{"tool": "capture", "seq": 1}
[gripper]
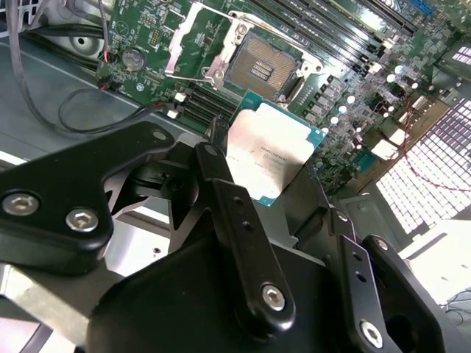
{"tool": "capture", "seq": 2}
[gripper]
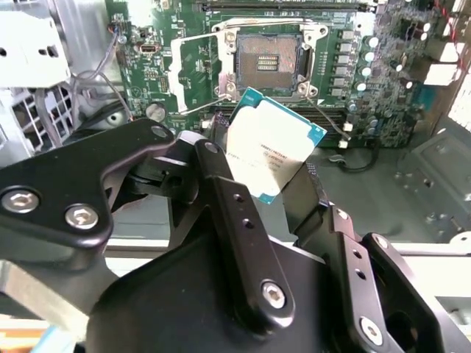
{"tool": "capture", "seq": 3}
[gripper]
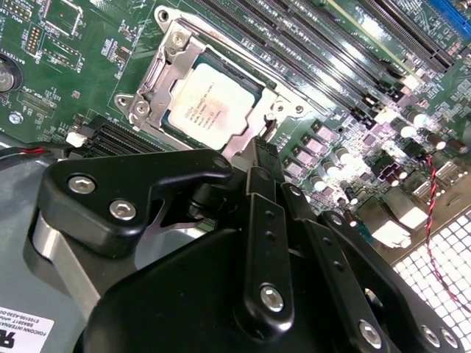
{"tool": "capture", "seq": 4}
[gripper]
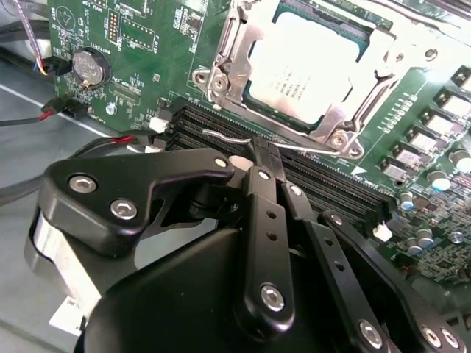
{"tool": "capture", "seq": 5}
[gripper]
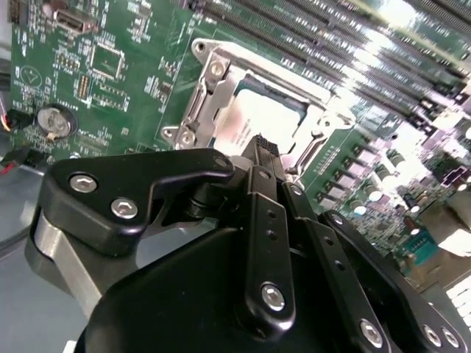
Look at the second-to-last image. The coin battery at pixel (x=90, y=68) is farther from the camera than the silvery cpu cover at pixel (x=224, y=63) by 25 mm.
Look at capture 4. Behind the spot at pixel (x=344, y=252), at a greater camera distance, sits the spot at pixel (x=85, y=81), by 69 mm.
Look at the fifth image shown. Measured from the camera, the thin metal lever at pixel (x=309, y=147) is 177 mm away.
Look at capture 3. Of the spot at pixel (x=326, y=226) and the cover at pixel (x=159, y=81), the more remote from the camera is the cover at pixel (x=159, y=81).
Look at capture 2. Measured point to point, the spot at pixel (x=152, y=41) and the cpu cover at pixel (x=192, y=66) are 42 mm apart.
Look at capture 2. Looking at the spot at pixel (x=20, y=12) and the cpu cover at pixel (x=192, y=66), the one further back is the cpu cover at pixel (x=192, y=66).
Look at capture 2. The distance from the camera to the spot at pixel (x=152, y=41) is 266 mm.
